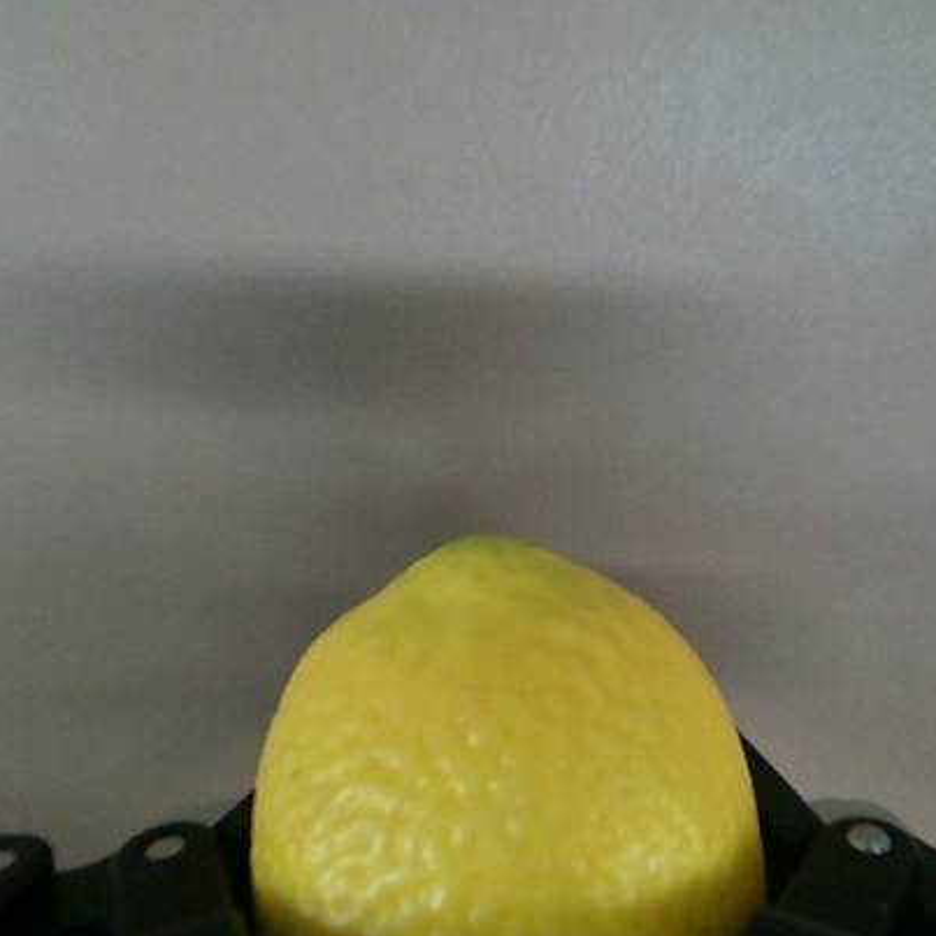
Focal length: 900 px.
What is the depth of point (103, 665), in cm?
24.5
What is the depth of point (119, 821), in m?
0.253
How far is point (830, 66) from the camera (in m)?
0.212
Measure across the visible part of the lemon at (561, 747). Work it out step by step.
Physical size ≈ 6.6 cm
Opposite edges: (265, 747), (739, 747)
Size in pixels = 739 - 265 = 474 px
